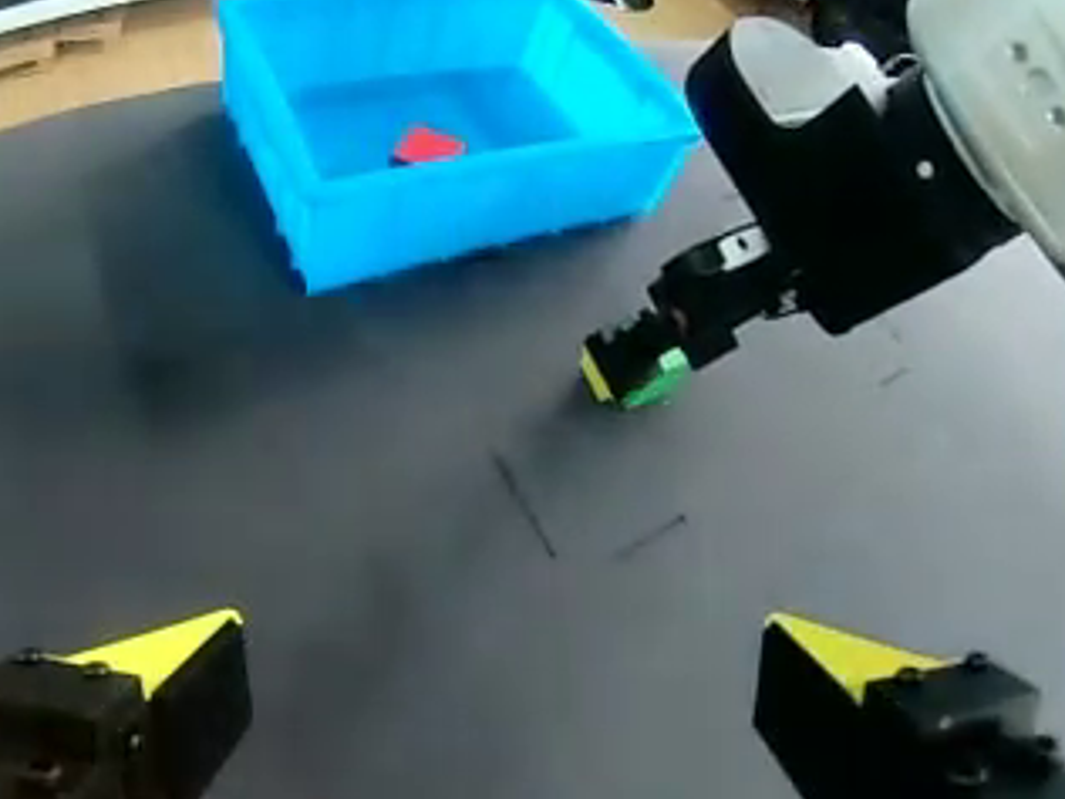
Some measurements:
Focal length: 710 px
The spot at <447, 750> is 0.0 cm above the tabletop.
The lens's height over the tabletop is 26.1 cm.
